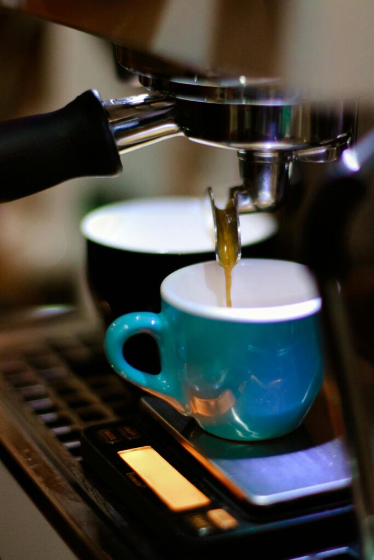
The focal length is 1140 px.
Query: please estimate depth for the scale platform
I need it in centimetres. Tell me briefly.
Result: Around 42.7 cm.
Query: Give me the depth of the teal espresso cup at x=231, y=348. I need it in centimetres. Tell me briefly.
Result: The camera is 42.3 cm from the teal espresso cup at x=231, y=348.
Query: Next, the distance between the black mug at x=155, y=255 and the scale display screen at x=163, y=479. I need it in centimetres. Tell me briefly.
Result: The distance is about 11.5 cm.
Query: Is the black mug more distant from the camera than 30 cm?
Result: yes
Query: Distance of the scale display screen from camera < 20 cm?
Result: no
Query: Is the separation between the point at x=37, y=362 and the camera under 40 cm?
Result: no
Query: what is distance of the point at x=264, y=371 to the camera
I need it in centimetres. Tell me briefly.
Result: Its depth is about 42.5 cm.
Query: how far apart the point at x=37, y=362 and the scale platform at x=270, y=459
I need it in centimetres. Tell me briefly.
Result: Straight line: 16.9 cm.
